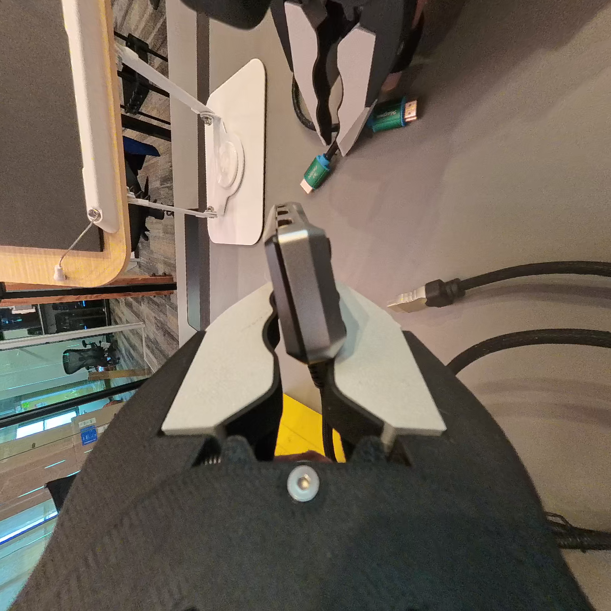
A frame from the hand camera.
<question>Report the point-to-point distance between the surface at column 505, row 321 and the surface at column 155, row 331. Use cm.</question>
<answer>389.3cm</answer>
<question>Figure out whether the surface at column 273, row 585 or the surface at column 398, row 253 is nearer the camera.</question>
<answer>the surface at column 273, row 585</answer>
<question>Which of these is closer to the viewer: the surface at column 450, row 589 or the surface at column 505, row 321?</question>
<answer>the surface at column 450, row 589</answer>
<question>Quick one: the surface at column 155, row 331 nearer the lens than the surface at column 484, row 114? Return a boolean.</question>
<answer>false</answer>
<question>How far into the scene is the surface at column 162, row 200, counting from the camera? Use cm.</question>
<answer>265.4cm</answer>
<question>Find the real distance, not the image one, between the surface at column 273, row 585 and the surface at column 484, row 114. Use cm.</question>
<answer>24.5cm</answer>
